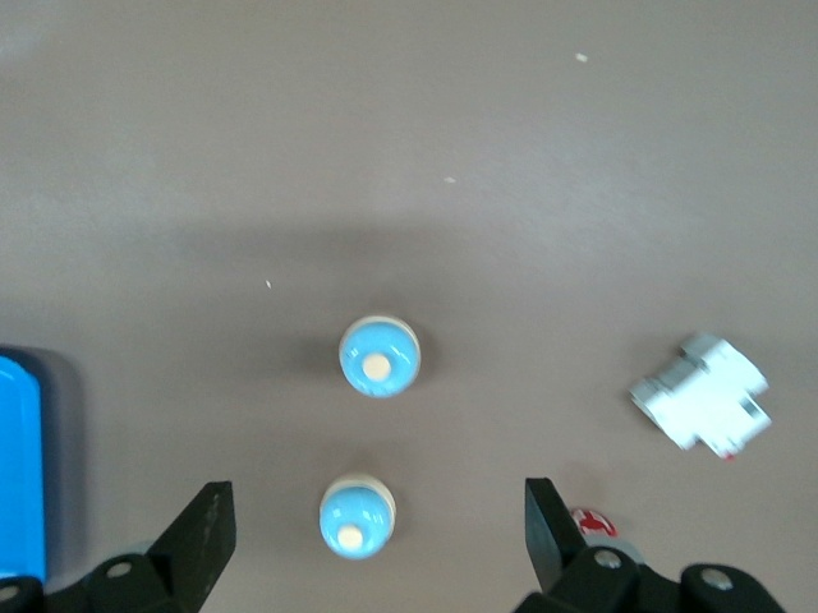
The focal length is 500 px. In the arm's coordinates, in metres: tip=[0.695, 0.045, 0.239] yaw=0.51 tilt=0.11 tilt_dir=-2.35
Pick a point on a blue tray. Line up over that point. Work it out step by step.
Blue tray: pixel (21, 420)
Where the gripper would land: (426, 339)
Offset right in the image ≈ -0.363 m
Offset up in the image ≈ -0.076 m
Image right, in the arm's axes = (cos(yaw), sin(yaw)) = (cos(0.51), sin(0.51)) = (0.873, 0.488)
Image up, in the arm's axes = (-sin(yaw), cos(yaw)) = (-0.488, 0.873)
Move = offset right · image right + offset up · image up = -0.363 · (0.873, 0.488) + (-0.076) · (-0.488, 0.873) = (-0.280, -0.243) m
Target = tip + move = (0.695, 0.045) + (-0.280, -0.243) = (0.415, -0.198) m
Distance to move = √((-0.280)² + (-0.243)²) = 0.371 m
Lined up before the move (within 0.02 m)? 0.371 ≥ 0.02, so no
